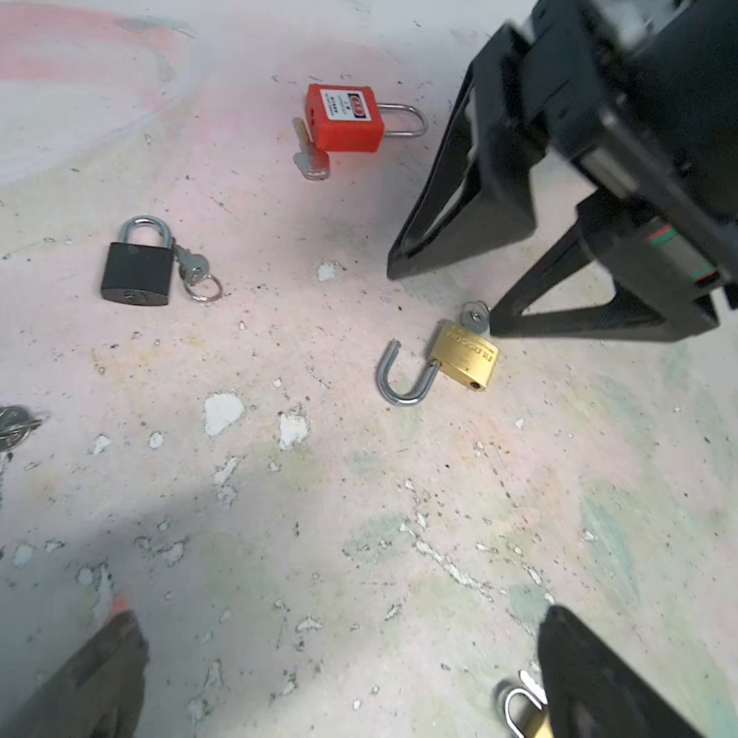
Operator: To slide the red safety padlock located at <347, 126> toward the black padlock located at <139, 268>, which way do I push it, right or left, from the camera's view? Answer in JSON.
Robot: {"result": "left"}
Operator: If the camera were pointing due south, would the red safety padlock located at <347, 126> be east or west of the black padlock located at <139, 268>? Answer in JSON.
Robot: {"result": "west"}
